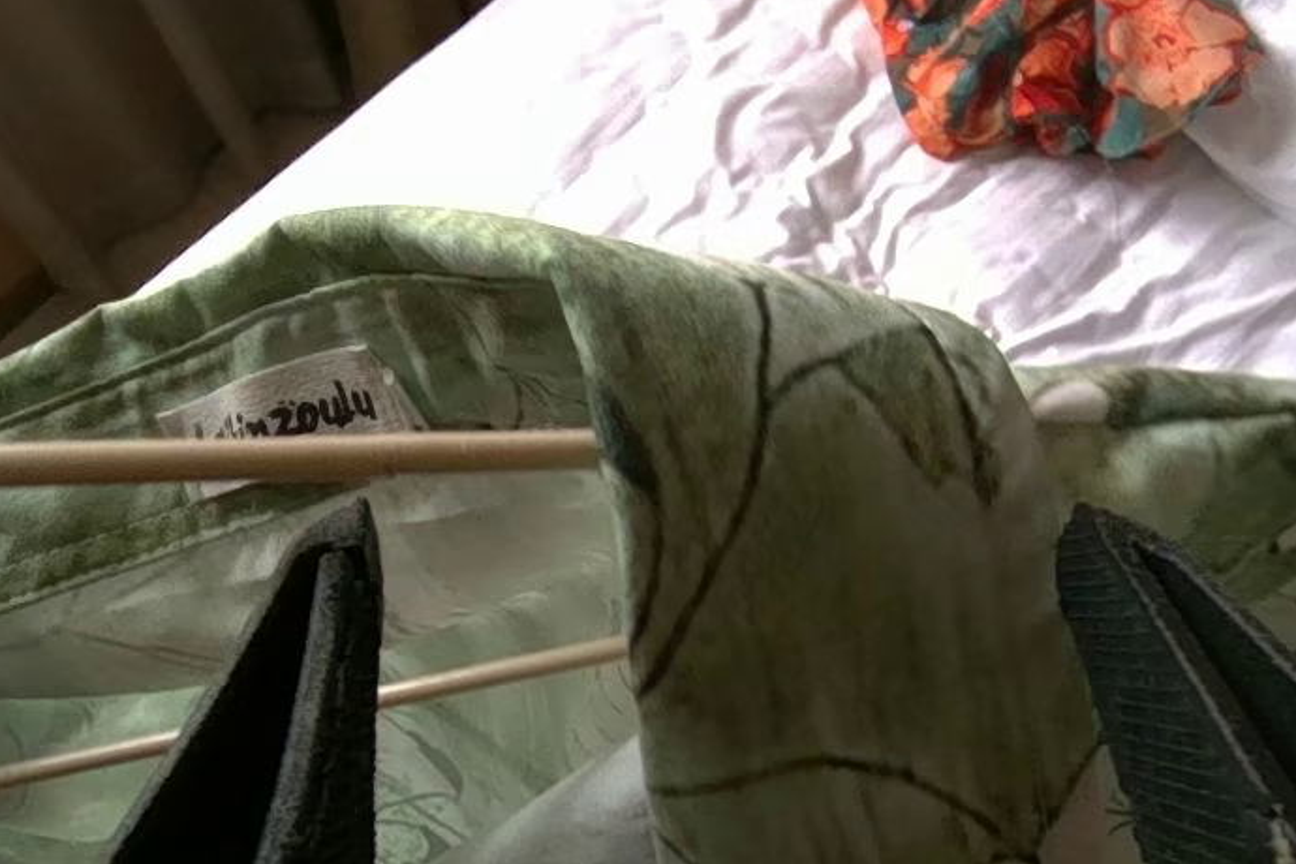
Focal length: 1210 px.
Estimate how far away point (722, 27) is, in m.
1.02
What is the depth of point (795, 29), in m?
1.01
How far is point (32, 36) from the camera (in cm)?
172.4
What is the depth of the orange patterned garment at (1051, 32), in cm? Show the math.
Real size ~ 28.8 cm
Edge pixels: (878, 32), (1255, 32)
Apparent size = 1255 - 878 = 377 px
Distance = focal length * real size / apparent size = 1210 * 28.8 / 377 = 92.4 cm
